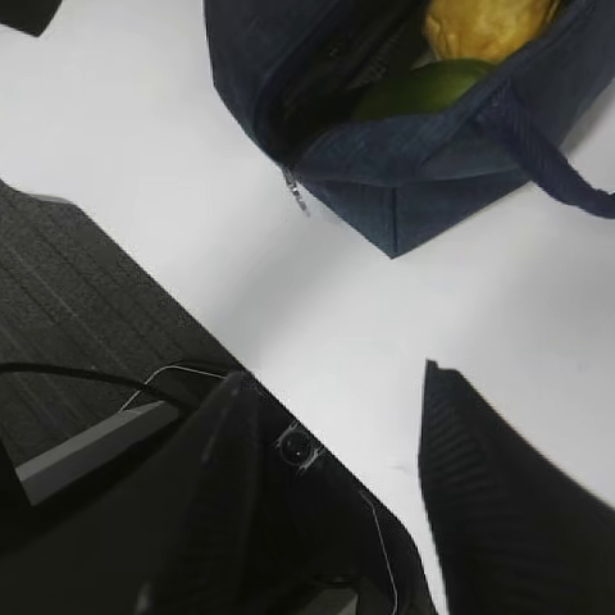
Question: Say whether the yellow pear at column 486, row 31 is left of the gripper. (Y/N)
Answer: N.

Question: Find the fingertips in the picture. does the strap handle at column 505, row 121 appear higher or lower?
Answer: Higher.

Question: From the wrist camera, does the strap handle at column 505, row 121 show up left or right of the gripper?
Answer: Right.

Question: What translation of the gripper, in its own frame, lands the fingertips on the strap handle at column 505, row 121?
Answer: Right: 2.6 inches / up: 1.2 inches / forward: 5.5 inches.

